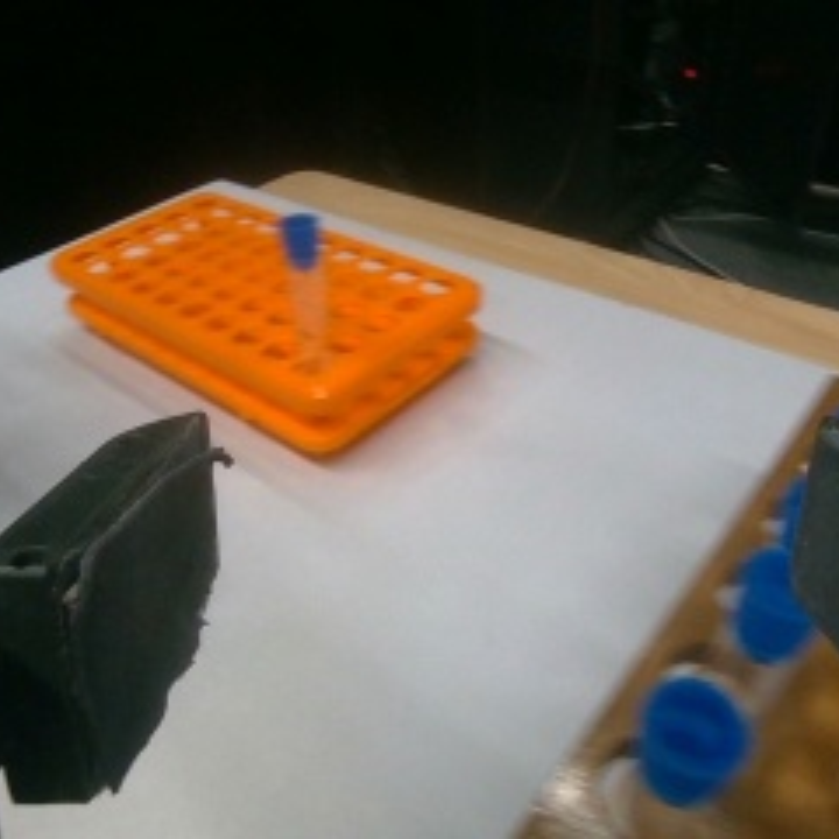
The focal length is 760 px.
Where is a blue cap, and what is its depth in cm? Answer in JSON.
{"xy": [693, 725], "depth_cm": 11.9}
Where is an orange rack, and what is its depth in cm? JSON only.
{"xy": [180, 274], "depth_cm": 43.7}
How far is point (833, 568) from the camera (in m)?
0.088
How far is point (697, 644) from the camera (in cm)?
17.5
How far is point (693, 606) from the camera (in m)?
0.185
